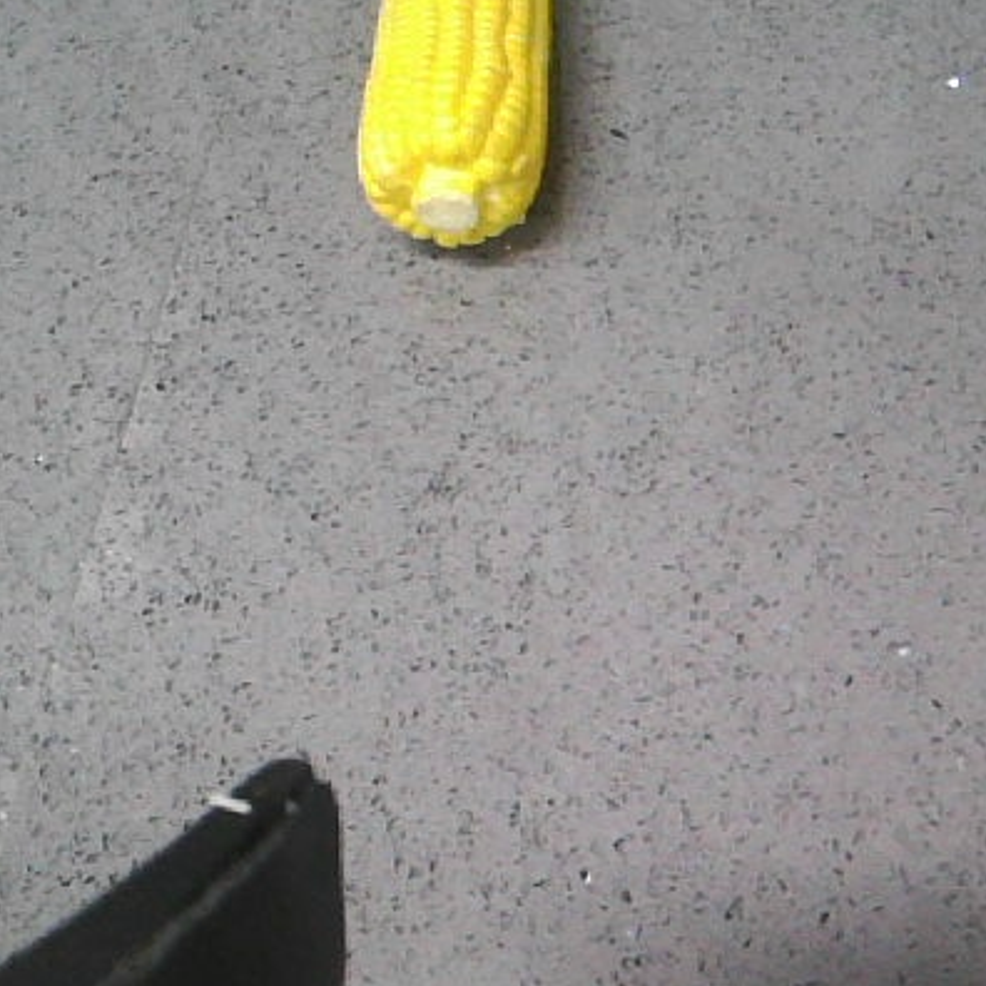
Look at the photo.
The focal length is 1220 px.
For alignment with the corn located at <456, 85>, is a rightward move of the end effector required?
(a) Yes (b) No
b
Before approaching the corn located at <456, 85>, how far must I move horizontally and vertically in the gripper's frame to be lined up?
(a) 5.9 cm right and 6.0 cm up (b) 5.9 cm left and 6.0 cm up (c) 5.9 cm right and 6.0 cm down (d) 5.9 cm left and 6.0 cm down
b
